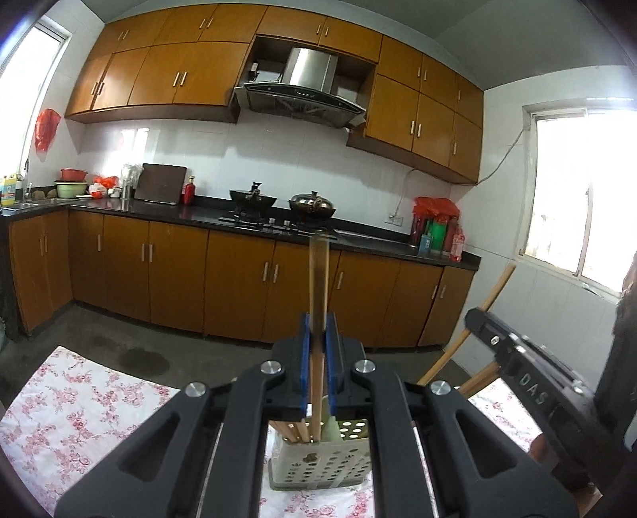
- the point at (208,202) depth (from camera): 1.70m
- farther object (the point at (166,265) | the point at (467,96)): the point at (467,96)
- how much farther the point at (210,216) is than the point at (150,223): 0.21m
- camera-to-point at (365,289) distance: 1.52m
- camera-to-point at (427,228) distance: 1.97m
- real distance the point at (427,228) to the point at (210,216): 1.71m
